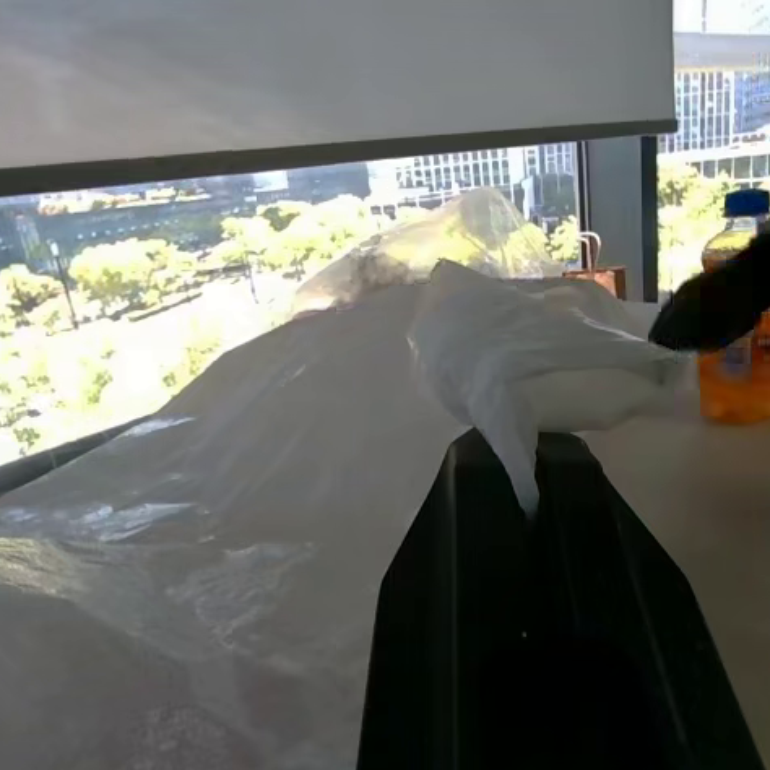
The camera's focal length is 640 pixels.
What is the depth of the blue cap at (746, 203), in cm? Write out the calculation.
Actual size ~ 2.8 cm
Edges: (725, 203), (769, 203)
Size in the image = 769 - 725 = 44 px
Depth = focal length * actual size / size in the image = 640 * 2.8 / 44 = 40.7 cm
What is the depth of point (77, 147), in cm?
65.2
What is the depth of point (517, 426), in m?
0.08
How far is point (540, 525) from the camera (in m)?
0.07
